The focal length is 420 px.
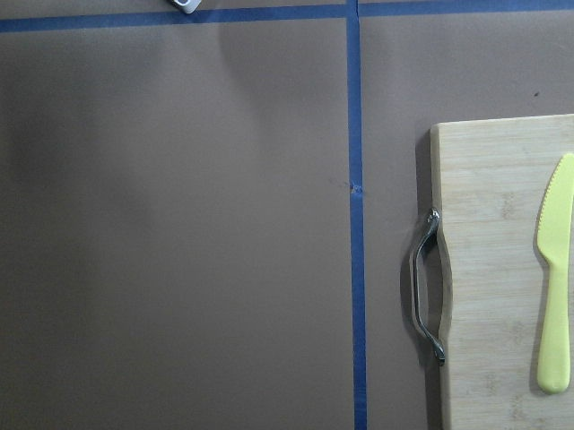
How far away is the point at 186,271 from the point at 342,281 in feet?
0.395

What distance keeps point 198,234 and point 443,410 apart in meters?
0.231

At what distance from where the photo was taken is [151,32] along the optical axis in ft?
1.039

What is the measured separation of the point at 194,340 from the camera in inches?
12.82

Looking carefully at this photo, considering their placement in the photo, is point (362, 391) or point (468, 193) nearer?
point (468, 193)

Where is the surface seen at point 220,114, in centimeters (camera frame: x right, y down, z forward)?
(-5.1, -7.9, 31.8)

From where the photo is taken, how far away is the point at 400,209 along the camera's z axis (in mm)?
318

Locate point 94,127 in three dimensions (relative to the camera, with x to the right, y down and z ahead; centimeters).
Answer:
(-14.8, -6.9, 32.0)

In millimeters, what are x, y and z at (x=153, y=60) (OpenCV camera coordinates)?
(-102, -120, 317)

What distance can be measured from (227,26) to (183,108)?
0.231ft

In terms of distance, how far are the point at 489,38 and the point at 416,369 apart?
258 mm

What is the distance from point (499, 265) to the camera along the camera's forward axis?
0.304 metres

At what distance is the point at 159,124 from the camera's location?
319mm

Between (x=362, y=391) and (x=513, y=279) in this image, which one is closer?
(x=513, y=279)

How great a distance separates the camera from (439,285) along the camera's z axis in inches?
12.58

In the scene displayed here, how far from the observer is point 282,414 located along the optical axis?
1.073 feet

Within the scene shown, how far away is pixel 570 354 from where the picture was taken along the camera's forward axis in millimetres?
305

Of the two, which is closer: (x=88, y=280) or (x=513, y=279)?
(x=513, y=279)

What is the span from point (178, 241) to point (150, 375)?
4.28 inches

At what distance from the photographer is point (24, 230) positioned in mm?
324

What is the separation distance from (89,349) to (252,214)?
0.167 meters
